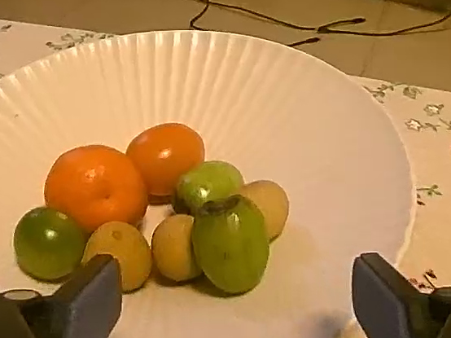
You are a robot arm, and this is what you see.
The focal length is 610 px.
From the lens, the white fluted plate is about 11.5in away.
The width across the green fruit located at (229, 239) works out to 1.0in.
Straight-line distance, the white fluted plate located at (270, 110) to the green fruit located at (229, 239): 3.9in.
